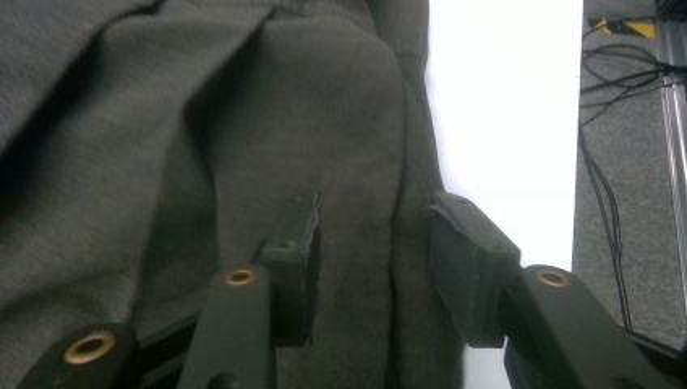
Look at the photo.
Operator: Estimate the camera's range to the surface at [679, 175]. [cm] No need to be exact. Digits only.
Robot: 86
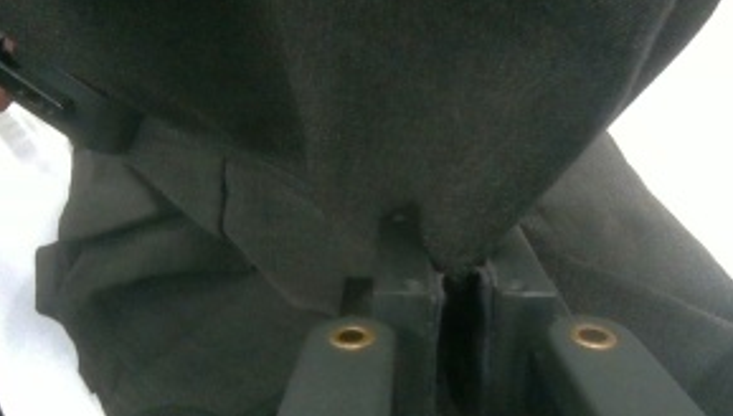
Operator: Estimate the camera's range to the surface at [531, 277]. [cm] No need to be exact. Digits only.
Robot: 8
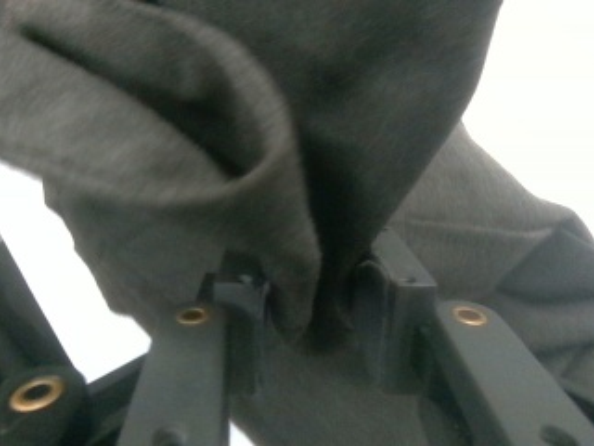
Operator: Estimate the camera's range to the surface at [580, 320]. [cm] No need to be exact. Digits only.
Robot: 20
